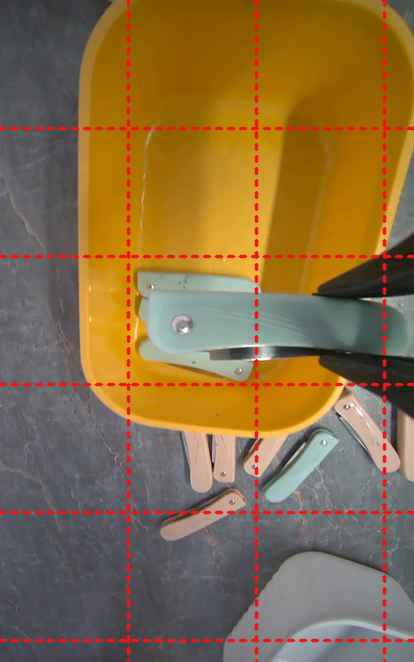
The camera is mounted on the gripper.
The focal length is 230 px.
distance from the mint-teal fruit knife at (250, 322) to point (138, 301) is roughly 14 cm
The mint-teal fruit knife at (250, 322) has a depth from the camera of 8 cm.
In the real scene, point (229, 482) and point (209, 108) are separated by 34 cm, point to point.
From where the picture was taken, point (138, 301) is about 20 cm away.
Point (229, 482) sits 25 cm from the camera.
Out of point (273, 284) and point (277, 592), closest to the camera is point (273, 284).
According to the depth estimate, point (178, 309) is 8 cm from the camera.
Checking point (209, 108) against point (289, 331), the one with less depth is point (289, 331).
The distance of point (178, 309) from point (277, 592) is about 35 cm.
